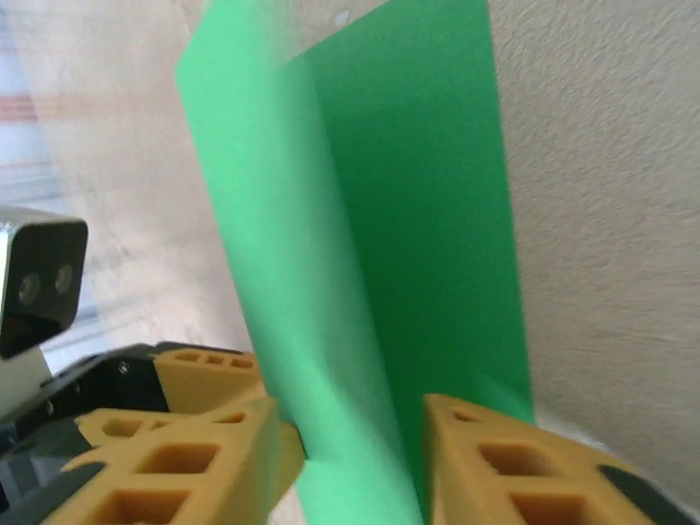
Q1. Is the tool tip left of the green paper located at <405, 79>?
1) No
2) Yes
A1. 2)

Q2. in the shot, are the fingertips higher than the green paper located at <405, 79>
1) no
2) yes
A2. 1)

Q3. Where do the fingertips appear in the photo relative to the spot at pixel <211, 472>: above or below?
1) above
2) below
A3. 1)

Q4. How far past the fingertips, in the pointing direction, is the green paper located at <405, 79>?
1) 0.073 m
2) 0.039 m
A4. 2)

